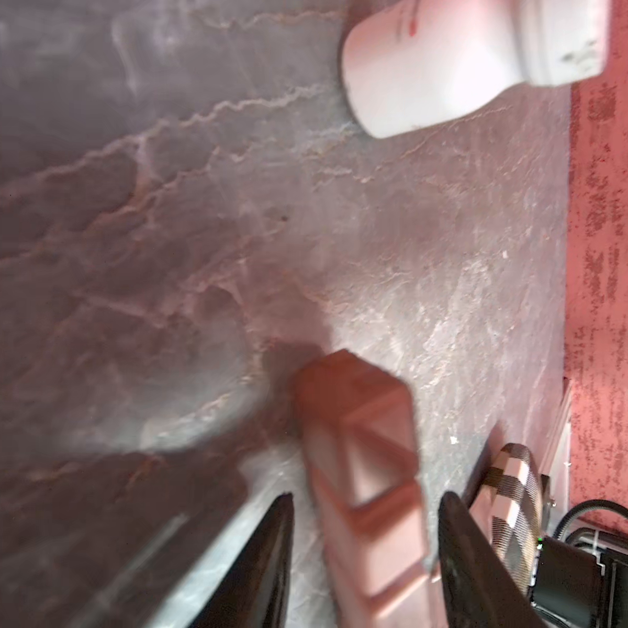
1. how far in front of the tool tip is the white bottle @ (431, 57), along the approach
Roughly 5.9 cm
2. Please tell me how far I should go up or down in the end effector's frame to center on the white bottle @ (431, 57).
10.3 cm up
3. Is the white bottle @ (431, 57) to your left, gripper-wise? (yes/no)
No
